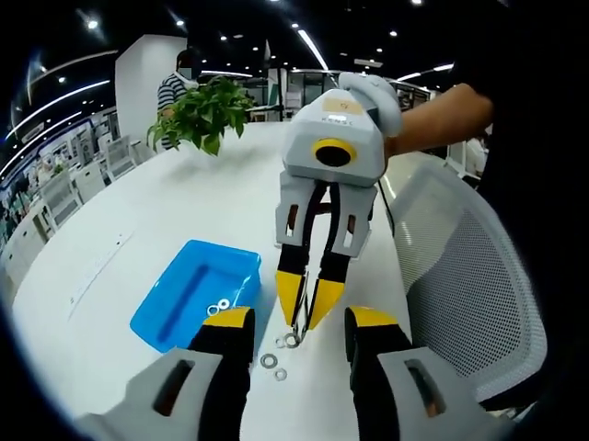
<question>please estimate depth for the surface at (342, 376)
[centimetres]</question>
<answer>16.1 cm</answer>
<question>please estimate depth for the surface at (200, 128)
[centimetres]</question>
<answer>51.7 cm</answer>
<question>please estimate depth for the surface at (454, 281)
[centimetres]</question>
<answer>20.3 cm</answer>
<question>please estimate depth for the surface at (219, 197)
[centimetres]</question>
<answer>47.0 cm</answer>
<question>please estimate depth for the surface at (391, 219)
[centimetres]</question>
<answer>41.0 cm</answer>
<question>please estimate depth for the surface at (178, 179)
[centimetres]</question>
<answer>58.4 cm</answer>
